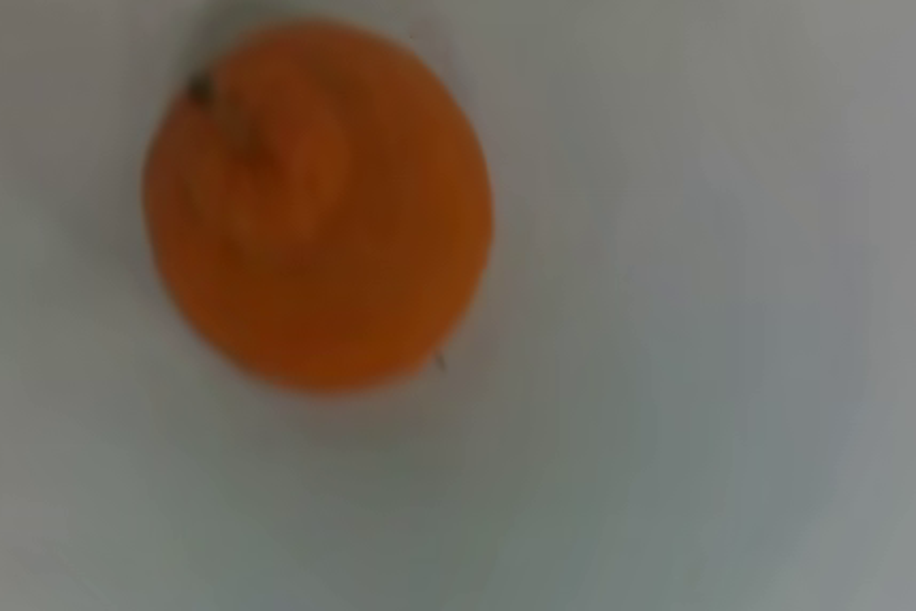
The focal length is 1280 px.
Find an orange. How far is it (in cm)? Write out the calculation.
Location: (317, 182)
Opposite edges: (193, 80), (446, 333)
Size in the image = sqrt((446 - 193)**2 + (333 - 80)**2) = 358 px
Actual size ~ 7.9 cm
Depth = focal length * actual size / size in the image = 1280 * 7.9 / 358 = 28.2 cm
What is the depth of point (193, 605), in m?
0.338
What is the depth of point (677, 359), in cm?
33.7
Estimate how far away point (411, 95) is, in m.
0.288
